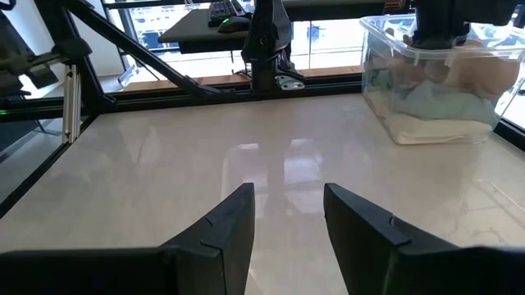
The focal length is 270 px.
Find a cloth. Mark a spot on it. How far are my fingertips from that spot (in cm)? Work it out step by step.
Where the fingertips would meet: at (292, 193), depth ≈ 10.9 cm
Cloth: at (435, 102), depth ≈ 37.2 cm
Forward = object depth - fingertip depth = 37.2 - 10.9 = 26.3 cm
Right of the fingertips ≈ 22.7 cm
Down from the fingertips ≈ -8.4 cm
Straight-line distance = √(forward² + right² + down²) = √(26.3² + 22.7² + (-8.4)²) = 35.7 cm
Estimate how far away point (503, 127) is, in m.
0.423
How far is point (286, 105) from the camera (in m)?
0.541
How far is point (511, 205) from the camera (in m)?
0.306
